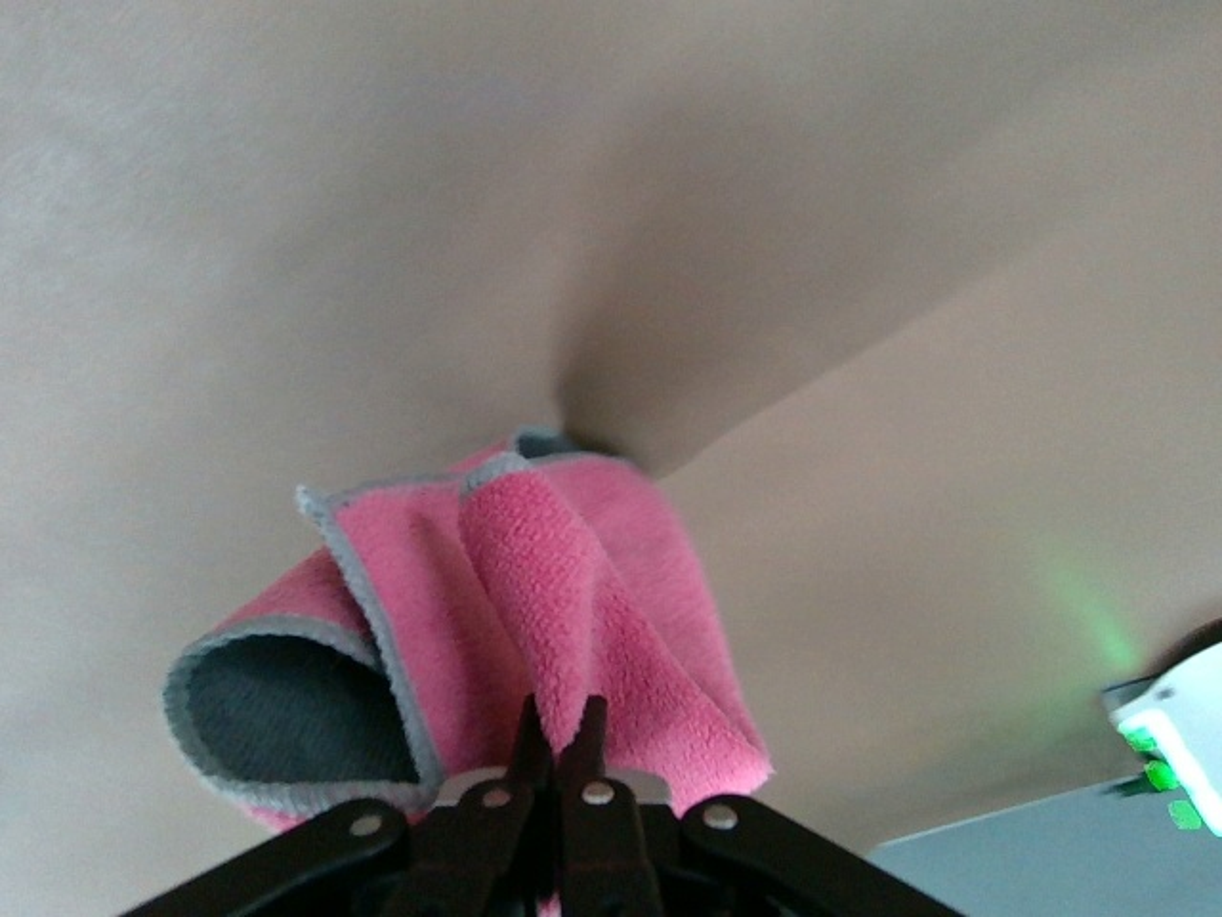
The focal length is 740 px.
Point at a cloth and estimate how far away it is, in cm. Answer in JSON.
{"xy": [537, 572], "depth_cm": 15.0}
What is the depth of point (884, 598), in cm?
40.9
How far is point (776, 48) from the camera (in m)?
0.21
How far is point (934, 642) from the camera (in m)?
0.45
